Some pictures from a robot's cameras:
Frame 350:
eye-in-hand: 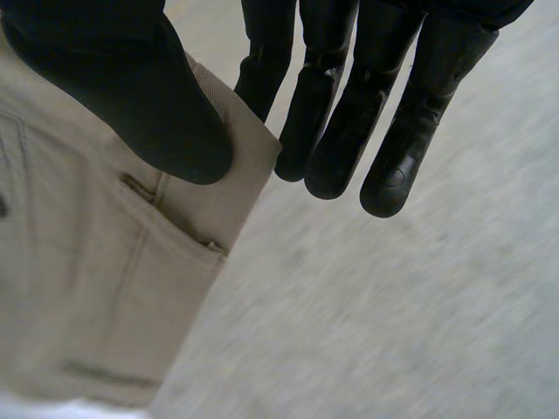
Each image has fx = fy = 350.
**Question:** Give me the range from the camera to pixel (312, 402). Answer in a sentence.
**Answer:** That's 59cm.

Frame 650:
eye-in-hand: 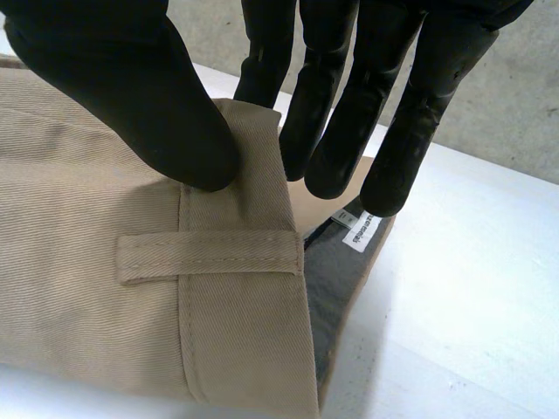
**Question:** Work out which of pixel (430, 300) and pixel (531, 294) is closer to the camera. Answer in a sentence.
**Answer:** Pixel (430, 300) is nearer the lens.

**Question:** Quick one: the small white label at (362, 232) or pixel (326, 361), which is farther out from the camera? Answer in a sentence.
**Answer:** The small white label at (362, 232) lies farther out.

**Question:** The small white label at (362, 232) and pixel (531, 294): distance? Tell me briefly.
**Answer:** Roughly 13cm.

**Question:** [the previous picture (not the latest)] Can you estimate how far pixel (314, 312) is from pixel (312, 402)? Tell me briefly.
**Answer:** Roughly 15cm.

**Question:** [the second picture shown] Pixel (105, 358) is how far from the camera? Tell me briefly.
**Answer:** Roughly 11cm.

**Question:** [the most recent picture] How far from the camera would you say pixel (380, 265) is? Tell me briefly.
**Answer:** Looks like 25cm.

